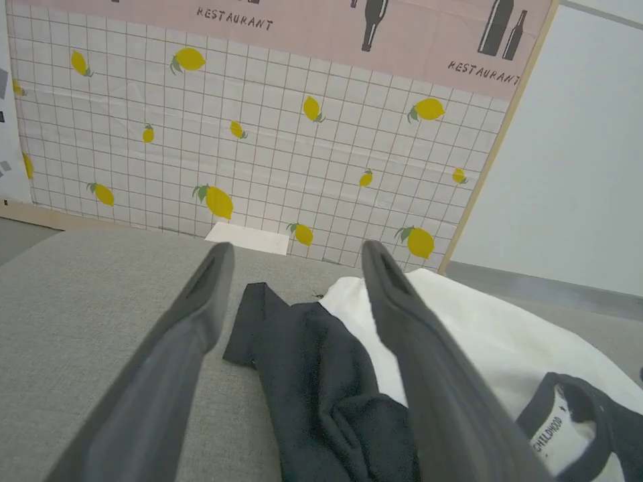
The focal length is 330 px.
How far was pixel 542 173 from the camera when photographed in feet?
3.460

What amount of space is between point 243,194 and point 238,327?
656 millimetres

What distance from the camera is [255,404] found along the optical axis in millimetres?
226

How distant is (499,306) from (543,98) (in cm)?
90.5

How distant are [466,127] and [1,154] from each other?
126.2 centimetres

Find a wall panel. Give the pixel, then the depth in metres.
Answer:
(259, 134), 0.812 metres

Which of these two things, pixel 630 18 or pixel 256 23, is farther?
pixel 630 18

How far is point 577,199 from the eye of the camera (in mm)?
1101

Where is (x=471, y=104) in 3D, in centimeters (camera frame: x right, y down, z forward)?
(35.7, -32.8, 80.6)

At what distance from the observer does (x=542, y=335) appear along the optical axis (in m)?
0.306

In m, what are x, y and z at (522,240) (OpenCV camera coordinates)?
(0.673, -0.003, 1.165)

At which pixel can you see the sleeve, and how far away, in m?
(312, 362), 0.244 m

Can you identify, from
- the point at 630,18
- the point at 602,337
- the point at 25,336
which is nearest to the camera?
the point at 25,336

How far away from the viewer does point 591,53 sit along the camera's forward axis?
0.905 meters

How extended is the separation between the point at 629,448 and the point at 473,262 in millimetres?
1040

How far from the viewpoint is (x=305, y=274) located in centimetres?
39.4

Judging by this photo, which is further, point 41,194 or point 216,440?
point 41,194

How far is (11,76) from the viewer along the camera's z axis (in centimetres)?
70.5

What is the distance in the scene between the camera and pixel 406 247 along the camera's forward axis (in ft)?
3.205
